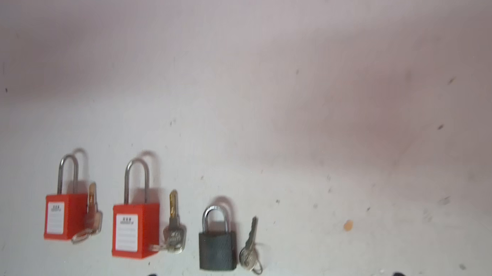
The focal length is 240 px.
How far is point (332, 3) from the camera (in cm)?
19.5
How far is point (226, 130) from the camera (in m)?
0.219
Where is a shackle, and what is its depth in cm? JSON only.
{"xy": [135, 160], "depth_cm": 25.3}
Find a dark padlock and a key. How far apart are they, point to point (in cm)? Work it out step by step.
Dark padlock: at (216, 244), depth ≈ 20.0 cm
Key: at (250, 261), depth ≈ 20.1 cm
Gap across the image ≈ 3.1 cm
Depth gap = 20.1 − 20.0 = 0.1 cm
Straight-line distance = √(gap across the image² + depth gap²) = √(3.1² + 0.1²) = 3.1 cm
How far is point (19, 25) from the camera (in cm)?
35.3
